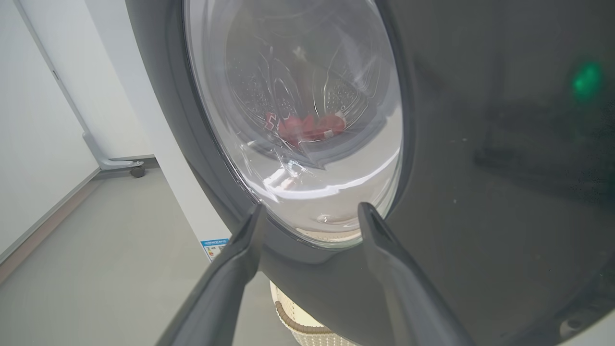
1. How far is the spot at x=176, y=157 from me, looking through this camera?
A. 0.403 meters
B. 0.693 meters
A.
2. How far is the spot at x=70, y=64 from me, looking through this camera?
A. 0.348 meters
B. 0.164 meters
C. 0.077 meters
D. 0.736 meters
D.
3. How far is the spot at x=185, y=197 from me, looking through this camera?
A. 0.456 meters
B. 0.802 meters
A.
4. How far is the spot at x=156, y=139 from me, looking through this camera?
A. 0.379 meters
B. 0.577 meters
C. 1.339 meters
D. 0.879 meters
A.
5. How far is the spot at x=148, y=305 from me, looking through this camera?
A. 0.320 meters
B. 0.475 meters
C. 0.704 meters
B.
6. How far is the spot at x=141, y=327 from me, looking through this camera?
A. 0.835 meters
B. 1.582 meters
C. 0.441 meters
C.
